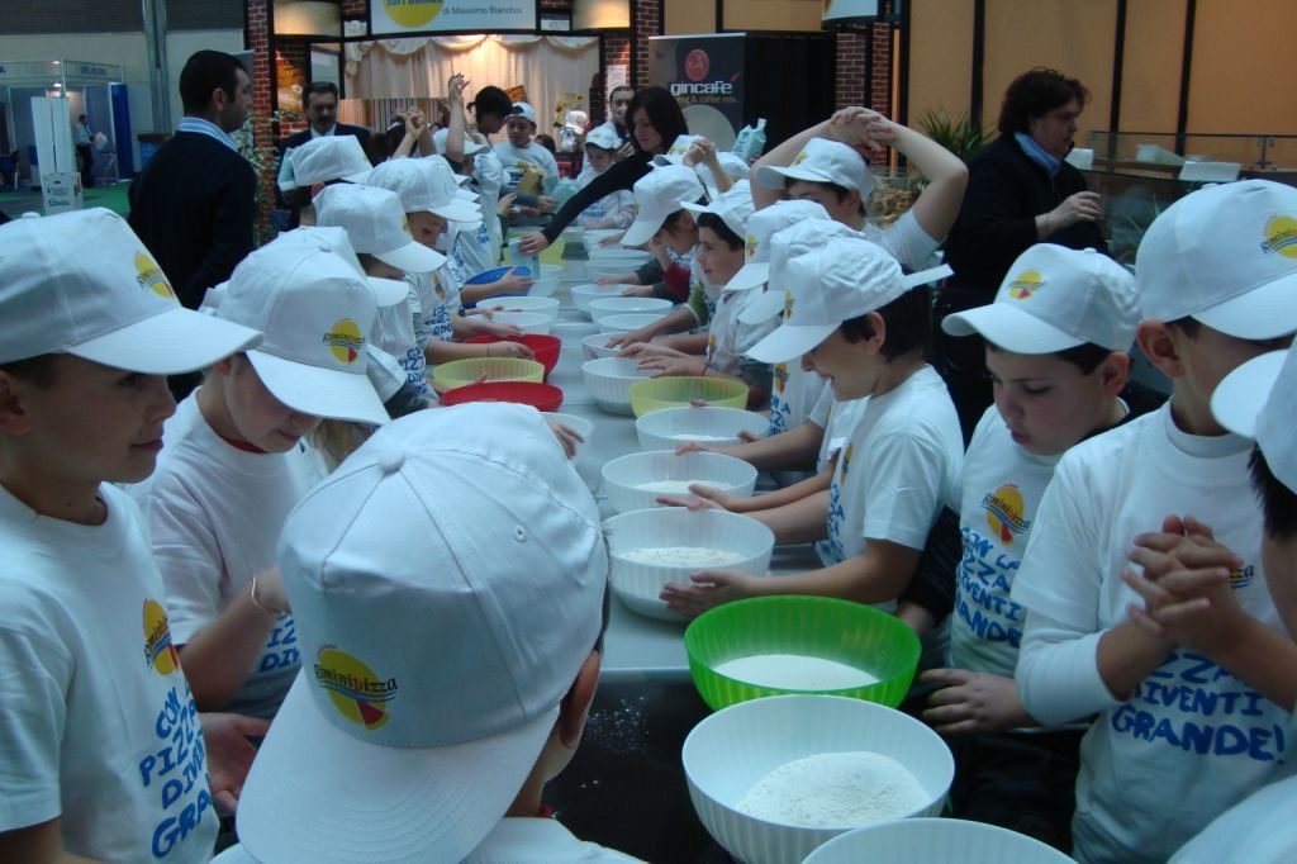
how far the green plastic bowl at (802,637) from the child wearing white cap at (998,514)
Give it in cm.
32 centimetres.
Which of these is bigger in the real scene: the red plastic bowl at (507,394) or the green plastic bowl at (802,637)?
The green plastic bowl.
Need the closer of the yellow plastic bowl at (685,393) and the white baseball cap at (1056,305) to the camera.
The white baseball cap.
